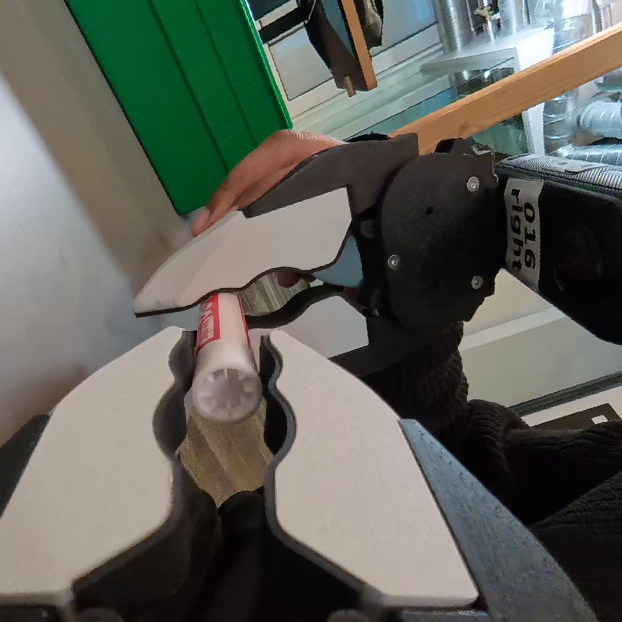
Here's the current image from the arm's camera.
true distance the bare wooden beam at x=588, y=54 to the red-labelled marker at x=223, y=368: 328.9 cm
the red-labelled marker at x=223, y=368 camera range: 11.9 cm
the bare wooden beam at x=588, y=54 z-depth: 285.3 cm
spatial distance the spot at x=165, y=21 to the spot at x=354, y=335: 24.9 cm
the spot at x=528, y=171 distance from lens: 19.7 cm
the spot at x=354, y=335 z distance from camera: 21.0 cm
estimated depth of the spot at x=165, y=21: 31.9 cm
Euclidean distance the spot at x=528, y=171 to the spot at x=211, y=210: 12.6 cm
